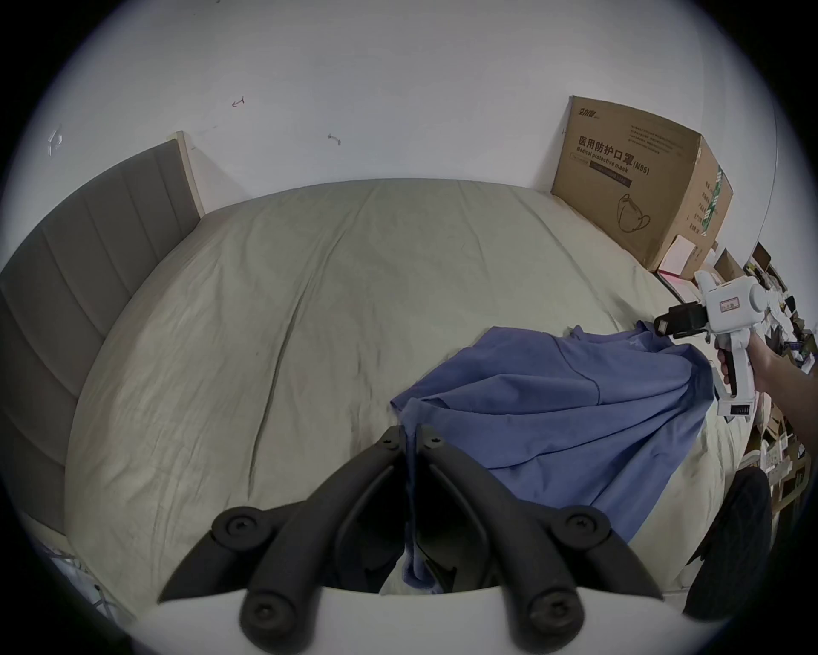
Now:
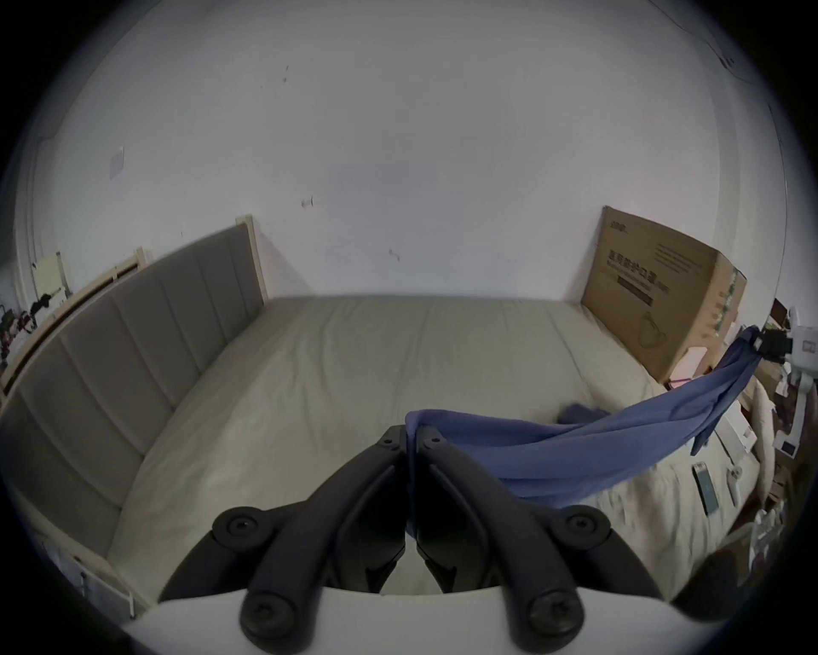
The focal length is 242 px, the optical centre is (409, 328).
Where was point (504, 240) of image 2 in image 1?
[459, 118]
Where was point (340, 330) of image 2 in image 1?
[271, 216]
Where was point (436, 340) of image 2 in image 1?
[380, 208]
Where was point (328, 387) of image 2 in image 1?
[248, 263]
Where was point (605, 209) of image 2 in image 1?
[572, 98]
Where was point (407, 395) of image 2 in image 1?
[339, 254]
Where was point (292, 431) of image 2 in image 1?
[200, 314]
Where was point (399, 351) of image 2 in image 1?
[335, 220]
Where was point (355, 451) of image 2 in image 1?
[265, 318]
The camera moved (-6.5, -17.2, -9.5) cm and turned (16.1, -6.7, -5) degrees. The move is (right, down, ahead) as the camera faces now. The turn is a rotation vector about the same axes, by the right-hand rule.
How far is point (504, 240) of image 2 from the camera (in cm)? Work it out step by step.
Match in image 1: (459, 118)
Lens distortion: too large to triangulate
Estimated depth ≈ 88.6 cm
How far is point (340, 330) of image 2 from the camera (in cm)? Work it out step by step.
Match in image 1: (271, 216)
Lens distortion: too large to triangulate
Estimated depth ≈ 75.2 cm
